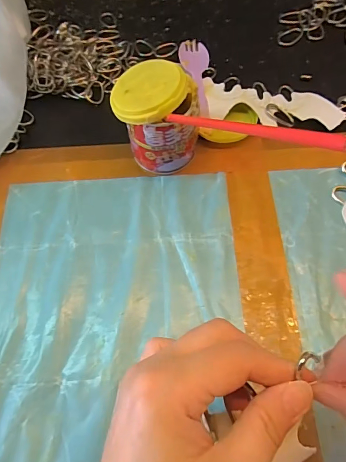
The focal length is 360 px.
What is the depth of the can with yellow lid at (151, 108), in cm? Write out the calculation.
Endpoints: (155, 59), (155, 174)
Actual span ≈ 10.3 cm
Apparent span = 174 − 59 = 115 px
Distance = focal length × actual span / apparent span = 360 × 10.3 / 115 = 32.2 cm
